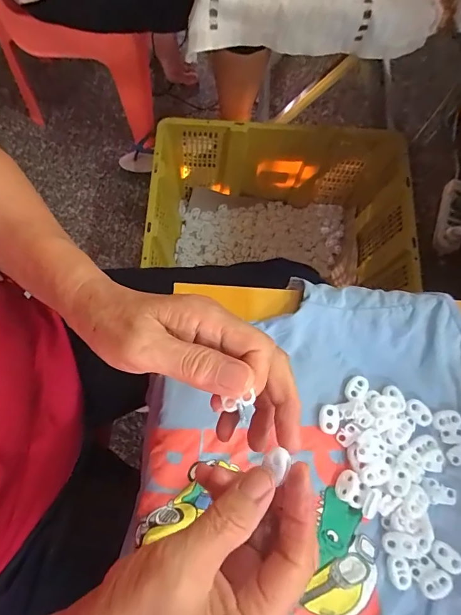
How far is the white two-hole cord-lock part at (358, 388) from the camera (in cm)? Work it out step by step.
Opposite edges: (356, 375), (356, 400)
True size ≈ 2.0 cm
Apparent size = 400 − 375 = 25 px
Focal length ≈ 390 px
Distance from the camera = focal length × true size ÷ apparent size = 390 × 2.0 ÷ 25 = 31.2 cm
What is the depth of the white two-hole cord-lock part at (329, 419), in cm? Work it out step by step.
Opposite edges: (330, 404), (330, 434)
True size ≈ 2.4 cm
Apparent size = 434 − 404 = 30 px
Distance from the camera = focal length × true size ÷ apparent size = 390 × 2.4 ÷ 30 = 31.2 cm
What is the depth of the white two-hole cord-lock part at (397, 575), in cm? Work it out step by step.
Opposite edges: (396, 555), (402, 590)
True size ≈ 2.6 cm
Apparent size = √((402 − 396)² + (590 − 555)²) = 36 px
Distance from the camera = focal length × true size ÷ apparent size = 390 × 2.6 ÷ 36 = 28.2 cm
